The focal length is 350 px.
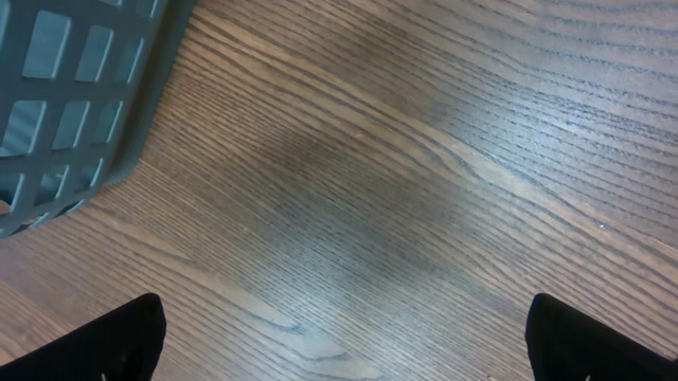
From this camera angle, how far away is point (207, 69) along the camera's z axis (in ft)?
0.744

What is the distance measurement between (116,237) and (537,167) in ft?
0.991

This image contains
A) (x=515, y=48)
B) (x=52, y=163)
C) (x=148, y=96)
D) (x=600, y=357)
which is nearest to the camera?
(x=600, y=357)

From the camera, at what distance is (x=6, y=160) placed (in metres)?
0.145

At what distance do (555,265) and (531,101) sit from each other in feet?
0.321

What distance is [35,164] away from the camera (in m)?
0.159

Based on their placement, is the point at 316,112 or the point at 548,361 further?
the point at 316,112

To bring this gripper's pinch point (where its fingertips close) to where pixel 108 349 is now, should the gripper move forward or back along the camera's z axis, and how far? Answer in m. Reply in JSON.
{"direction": "back", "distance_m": 0.022}

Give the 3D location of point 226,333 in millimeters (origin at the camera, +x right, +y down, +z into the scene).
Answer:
(-88, 109, 262)

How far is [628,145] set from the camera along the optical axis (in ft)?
0.606

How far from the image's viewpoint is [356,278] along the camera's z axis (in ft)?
0.759

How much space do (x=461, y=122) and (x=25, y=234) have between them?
1.166 ft

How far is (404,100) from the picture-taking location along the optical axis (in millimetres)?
205

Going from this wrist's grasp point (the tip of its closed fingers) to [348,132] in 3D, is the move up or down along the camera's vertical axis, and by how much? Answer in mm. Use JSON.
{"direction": "up", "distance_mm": 70}

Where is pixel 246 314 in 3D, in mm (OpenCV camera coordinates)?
(-70, 92, 255)

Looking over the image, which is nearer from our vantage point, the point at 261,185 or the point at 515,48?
the point at 515,48

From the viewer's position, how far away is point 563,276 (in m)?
0.204

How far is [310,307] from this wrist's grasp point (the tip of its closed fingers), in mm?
156

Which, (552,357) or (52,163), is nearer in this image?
(552,357)

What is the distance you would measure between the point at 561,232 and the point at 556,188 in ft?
0.086

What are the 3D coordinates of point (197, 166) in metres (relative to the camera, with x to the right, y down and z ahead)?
(-0.101, -0.017, 0.241)

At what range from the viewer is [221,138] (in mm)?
234

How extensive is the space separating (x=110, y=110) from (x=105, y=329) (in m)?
0.159

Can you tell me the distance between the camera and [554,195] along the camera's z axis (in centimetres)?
19.7

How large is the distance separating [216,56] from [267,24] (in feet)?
0.132

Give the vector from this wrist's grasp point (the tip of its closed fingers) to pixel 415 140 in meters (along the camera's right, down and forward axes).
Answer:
(0.046, -0.065, 0.112)

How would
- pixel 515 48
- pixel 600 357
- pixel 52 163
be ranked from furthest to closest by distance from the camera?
pixel 515 48 > pixel 52 163 > pixel 600 357
